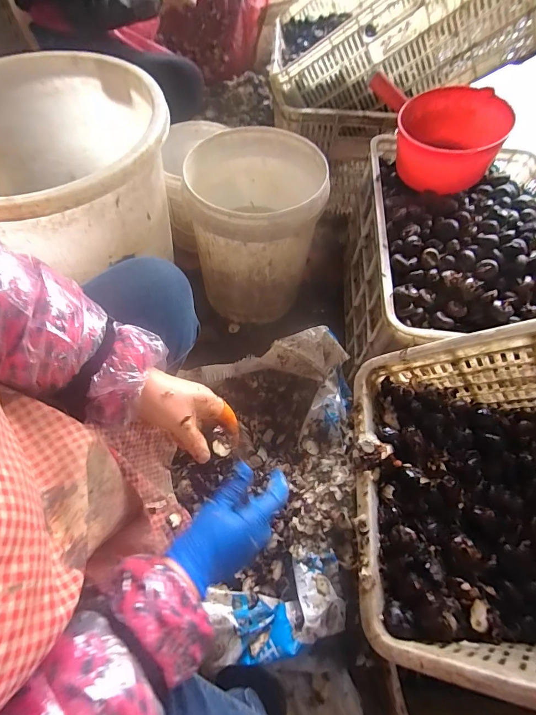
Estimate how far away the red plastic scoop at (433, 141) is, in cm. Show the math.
Opposite edges: (384, 104), (509, 104)
Physical span ≈ 26.1 cm
Apparent span = 509 − 384 = 125 px
Focal length ≈ 370 px
Distance from the camera = focal length × physical span / apparent span = 370 × 26.1 / 125 = 77.3 cm
